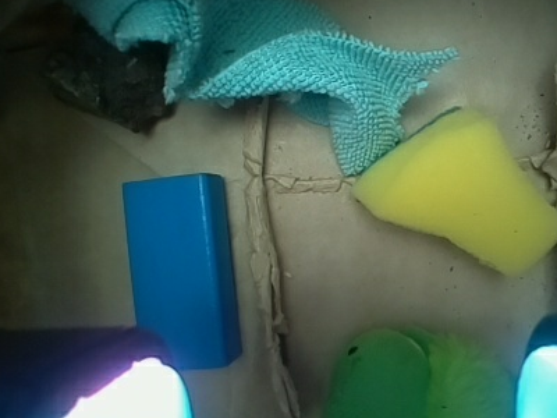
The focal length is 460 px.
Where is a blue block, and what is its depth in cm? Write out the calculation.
Location: (177, 223)
Edges: (172, 178), (192, 368)
Size in pixels = sqrt((192 - 172)^2 + (368 - 178)^2) = 191 px
Actual size ≈ 6.6 cm
Distance from the camera = focal length * actual size / size in pixels = 460 * 6.6 / 191 = 15.9 cm
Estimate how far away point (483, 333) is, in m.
0.17
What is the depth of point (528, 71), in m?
0.17
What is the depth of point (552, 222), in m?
0.15
